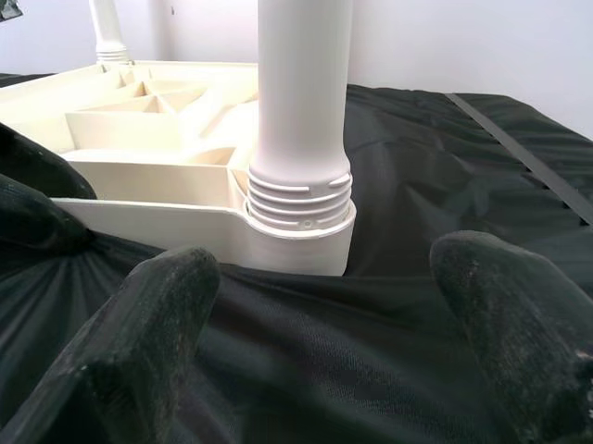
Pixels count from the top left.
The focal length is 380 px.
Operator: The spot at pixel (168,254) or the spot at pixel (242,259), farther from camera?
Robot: Comparing the spot at pixel (242,259) and the spot at pixel (168,254), the more distant object is the spot at pixel (242,259).
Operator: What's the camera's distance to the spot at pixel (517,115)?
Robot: From the lens, the spot at pixel (517,115) is about 49.1 cm away.
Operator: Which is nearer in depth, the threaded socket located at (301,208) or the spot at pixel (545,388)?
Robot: Comparing the threaded socket located at (301,208) and the spot at pixel (545,388), the smaller distance from the camera belongs to the spot at pixel (545,388).
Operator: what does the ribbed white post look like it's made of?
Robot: Plastic, by the look of it
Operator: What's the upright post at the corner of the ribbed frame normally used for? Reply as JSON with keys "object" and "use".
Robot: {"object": "leg", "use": "holding up a piece of furniture"}
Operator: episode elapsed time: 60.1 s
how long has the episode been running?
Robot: 60.1 s
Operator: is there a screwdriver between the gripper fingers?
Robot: No, no screwdriver there
